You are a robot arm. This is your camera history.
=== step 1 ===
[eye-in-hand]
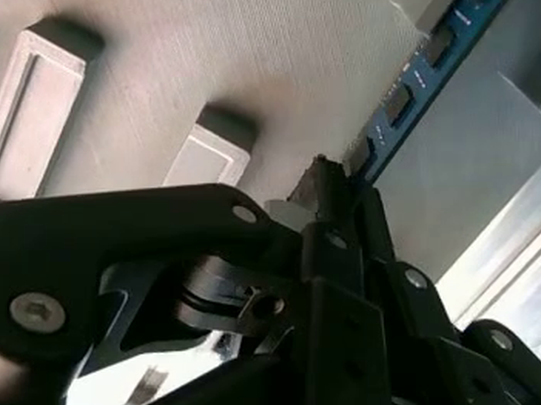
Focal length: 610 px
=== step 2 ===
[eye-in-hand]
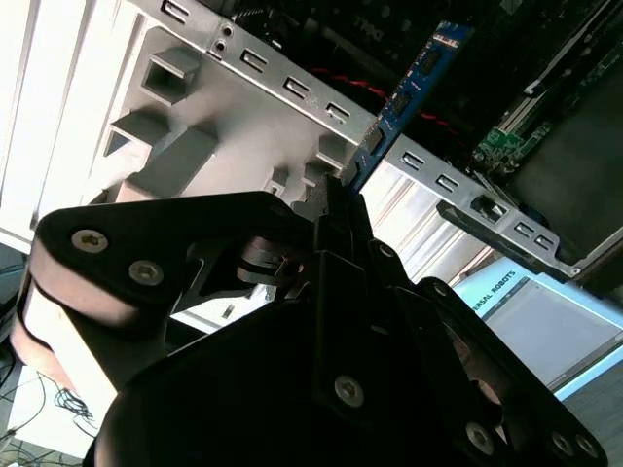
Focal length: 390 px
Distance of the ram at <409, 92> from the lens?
roughly 14.5 cm
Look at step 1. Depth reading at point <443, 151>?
roughly 17.2 cm
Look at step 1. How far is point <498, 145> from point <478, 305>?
roughly 6.0 cm
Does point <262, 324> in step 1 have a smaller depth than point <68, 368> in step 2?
no
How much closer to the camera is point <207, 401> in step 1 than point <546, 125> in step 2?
25.2 cm
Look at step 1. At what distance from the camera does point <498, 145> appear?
roughly 17.0 cm
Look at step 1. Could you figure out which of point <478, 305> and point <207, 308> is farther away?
point <478, 305>
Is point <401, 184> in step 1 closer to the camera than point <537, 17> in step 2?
yes
